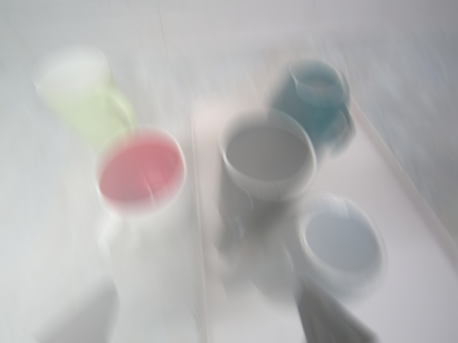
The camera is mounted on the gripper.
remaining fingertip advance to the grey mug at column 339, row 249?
2.4 cm
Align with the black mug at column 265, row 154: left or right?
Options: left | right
right
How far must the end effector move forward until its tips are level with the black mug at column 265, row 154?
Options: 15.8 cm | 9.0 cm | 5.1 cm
9.0 cm
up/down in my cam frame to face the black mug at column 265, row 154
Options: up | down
up
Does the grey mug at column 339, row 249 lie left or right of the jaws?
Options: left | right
right
